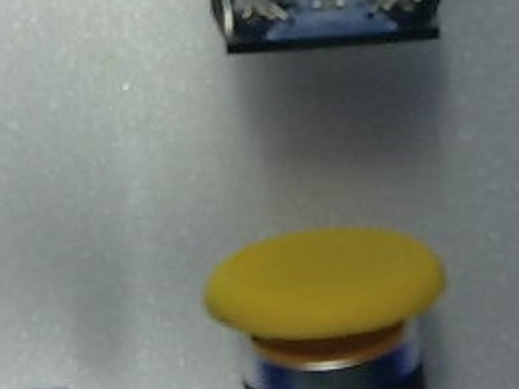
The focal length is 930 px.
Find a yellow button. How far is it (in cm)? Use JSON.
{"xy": [340, 282], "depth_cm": 14.7}
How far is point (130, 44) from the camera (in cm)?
16.7
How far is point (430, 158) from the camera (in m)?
0.170
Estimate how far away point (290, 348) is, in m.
0.142
